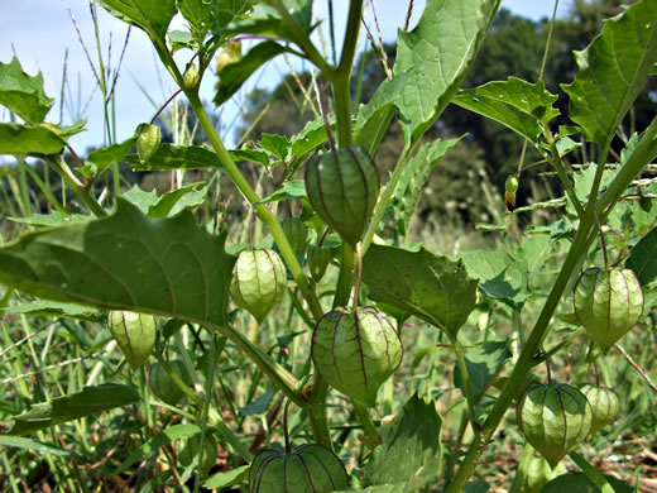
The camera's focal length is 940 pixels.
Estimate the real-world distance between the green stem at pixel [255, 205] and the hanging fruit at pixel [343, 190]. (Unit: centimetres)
5.8
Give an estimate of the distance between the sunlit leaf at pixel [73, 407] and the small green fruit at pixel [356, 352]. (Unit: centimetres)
14.7
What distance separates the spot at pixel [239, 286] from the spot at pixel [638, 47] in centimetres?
17.4
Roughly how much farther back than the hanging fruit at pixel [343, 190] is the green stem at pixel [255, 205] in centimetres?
4.9
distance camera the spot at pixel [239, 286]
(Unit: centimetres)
37.4
